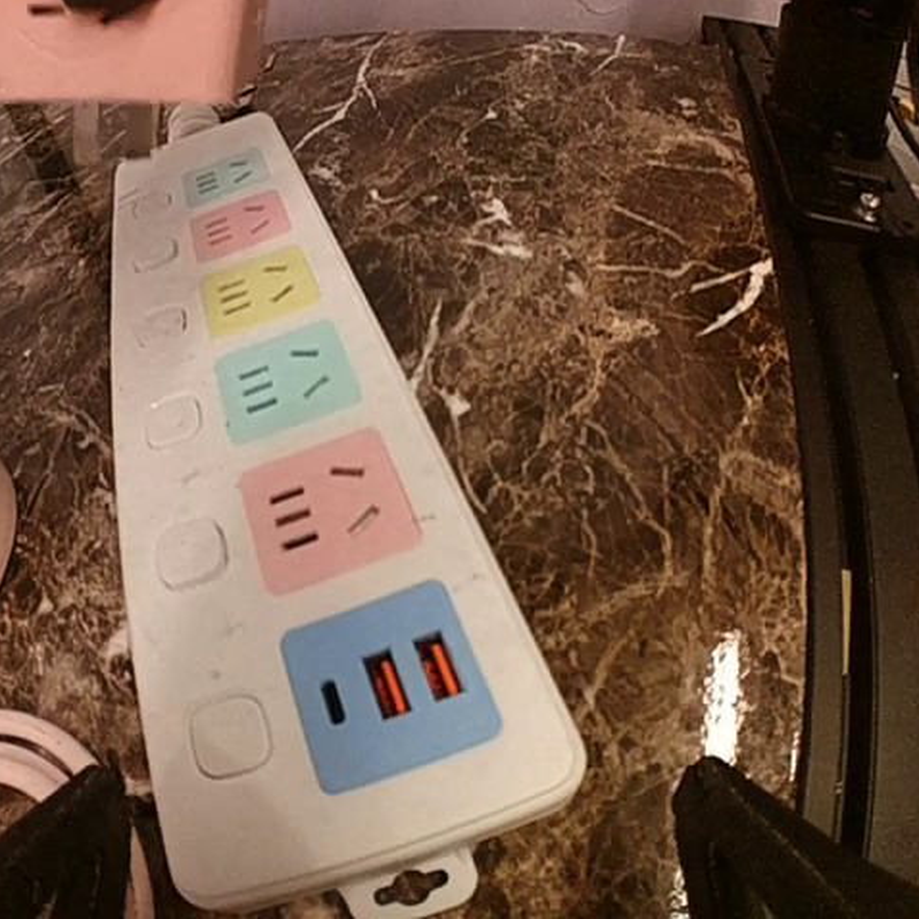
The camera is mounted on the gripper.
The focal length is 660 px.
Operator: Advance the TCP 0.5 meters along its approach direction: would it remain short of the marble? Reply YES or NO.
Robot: NO
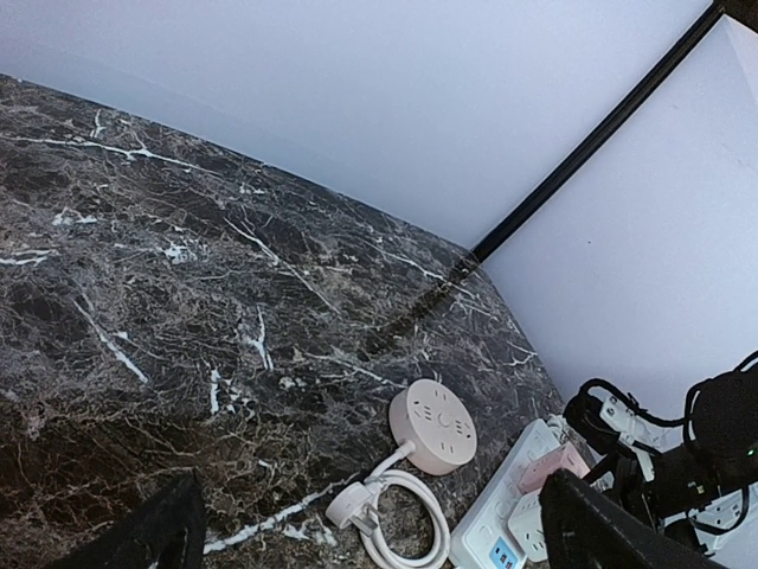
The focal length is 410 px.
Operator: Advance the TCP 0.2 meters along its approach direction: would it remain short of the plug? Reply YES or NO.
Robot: NO
